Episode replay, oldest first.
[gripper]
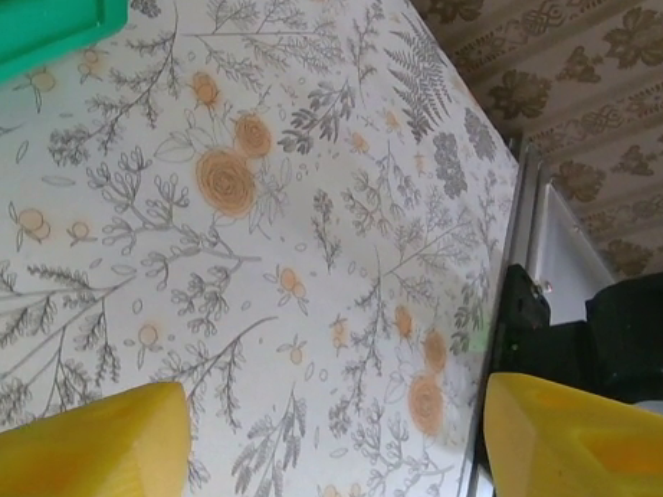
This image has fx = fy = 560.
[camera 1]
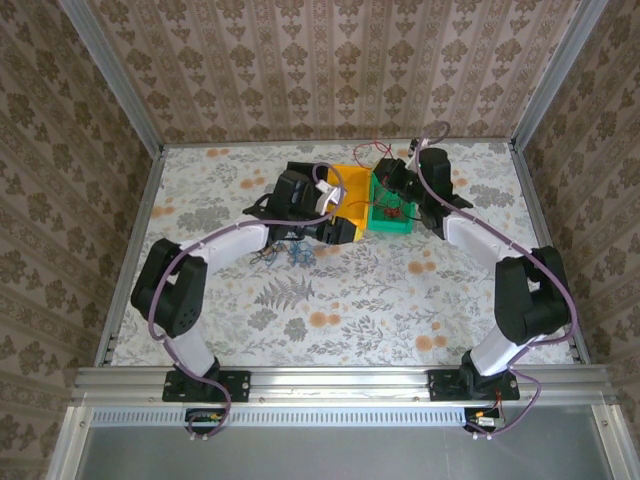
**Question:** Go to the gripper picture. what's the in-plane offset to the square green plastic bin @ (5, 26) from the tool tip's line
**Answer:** 11.7 centimetres left; 4.1 centimetres up

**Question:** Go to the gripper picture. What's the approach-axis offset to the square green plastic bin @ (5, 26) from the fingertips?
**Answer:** 13.7 centimetres

